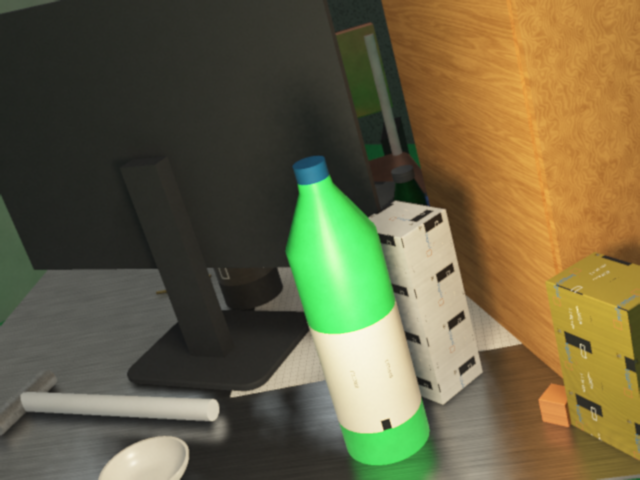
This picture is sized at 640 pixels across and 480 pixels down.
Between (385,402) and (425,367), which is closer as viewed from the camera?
(385,402)

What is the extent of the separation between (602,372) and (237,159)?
461 mm

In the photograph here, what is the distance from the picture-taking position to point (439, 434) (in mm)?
920

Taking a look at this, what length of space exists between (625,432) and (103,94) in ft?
2.244

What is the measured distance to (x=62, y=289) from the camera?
154.2cm

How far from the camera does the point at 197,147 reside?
3.428ft

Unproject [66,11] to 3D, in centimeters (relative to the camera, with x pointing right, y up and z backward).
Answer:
(-29.0, 26.2, -103.5)

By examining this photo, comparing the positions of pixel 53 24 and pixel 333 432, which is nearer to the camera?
pixel 333 432

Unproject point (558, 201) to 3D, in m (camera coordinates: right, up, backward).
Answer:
(0.220, 0.036, -0.835)

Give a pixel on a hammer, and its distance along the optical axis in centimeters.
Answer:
(100, 404), 111.3 centimeters

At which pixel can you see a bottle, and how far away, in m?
(354,320), 0.833 m

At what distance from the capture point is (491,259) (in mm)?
1023

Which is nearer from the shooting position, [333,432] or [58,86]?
[333,432]

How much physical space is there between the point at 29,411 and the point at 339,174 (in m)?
0.544

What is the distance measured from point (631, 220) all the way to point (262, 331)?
20.36 inches

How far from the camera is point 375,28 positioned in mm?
3931

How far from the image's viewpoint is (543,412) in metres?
0.888

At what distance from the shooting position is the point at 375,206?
3.191 ft

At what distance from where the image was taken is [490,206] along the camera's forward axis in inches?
38.10
